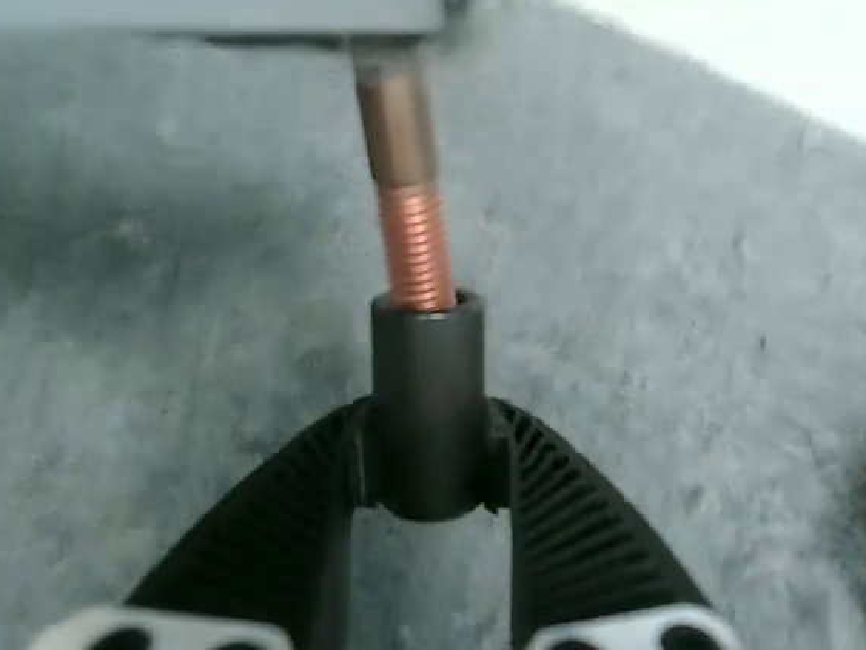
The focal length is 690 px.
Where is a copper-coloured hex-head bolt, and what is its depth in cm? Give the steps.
Pixel: (395, 110)
Endpoints: (387, 62), (428, 311)
Apparent size = √((428 − 387)² + (311 − 62)²) = 252 px
Actual size ≈ 3.8 cm
Distance = focal length × actual size / apparent size = 690 × 3.8 / 252 = 10.4 cm
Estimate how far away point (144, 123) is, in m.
0.32
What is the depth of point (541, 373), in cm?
24.7
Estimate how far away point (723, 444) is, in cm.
23.8
